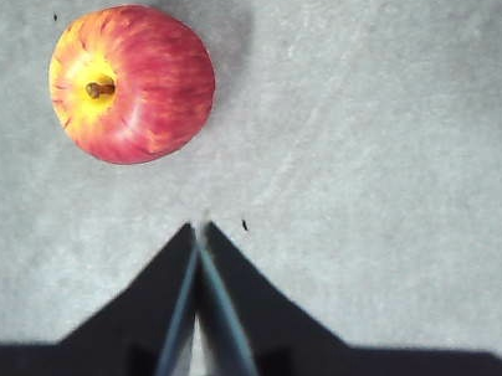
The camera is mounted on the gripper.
How much space is there between your fingertips and the apple located at x=132, y=85? Roughly is fine.
11 cm.
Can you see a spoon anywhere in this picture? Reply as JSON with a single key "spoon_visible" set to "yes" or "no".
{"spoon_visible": "no"}
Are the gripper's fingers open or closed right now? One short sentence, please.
The gripper looks closed, with its fingertips together.
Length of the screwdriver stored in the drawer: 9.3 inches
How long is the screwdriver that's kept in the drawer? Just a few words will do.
9.3 inches
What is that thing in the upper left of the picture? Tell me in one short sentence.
It is a red and yellow apple.
